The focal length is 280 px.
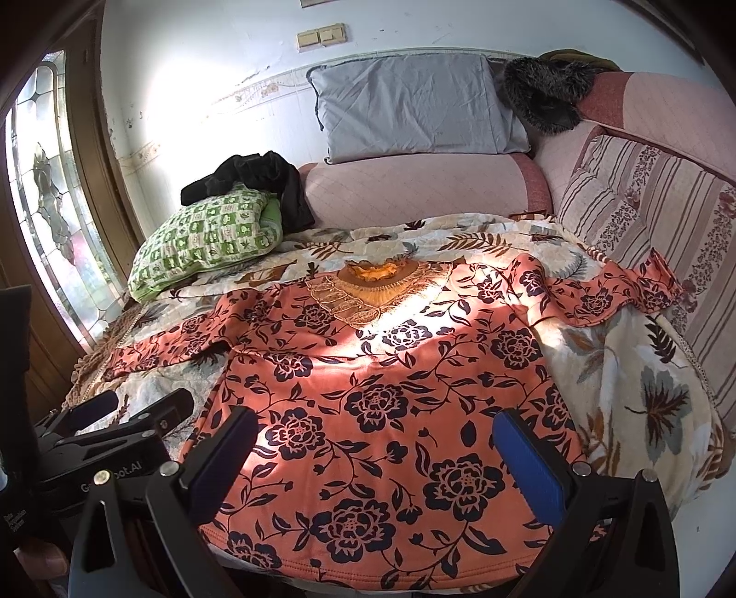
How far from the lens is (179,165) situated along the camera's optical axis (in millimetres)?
867

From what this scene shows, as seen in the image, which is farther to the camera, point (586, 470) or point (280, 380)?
point (280, 380)

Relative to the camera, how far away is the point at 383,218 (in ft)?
2.358

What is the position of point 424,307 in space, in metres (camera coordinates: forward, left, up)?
(0.461, -0.085, 0.027)

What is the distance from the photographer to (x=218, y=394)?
1.197 feet

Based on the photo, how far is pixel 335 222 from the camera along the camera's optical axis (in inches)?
28.74

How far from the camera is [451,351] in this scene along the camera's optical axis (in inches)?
14.67

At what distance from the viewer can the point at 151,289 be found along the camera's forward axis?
24.55 inches

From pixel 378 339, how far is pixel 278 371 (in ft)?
0.496

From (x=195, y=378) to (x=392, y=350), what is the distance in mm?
331

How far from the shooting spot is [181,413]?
13.2 cm

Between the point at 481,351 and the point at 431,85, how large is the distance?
79.5 cm

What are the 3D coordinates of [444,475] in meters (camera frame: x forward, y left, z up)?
(0.244, -0.070, -0.149)

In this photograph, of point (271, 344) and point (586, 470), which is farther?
point (271, 344)

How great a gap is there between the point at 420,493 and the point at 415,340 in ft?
0.726

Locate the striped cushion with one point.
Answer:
[644,207]

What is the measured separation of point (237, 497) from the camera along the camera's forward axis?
0.246 meters
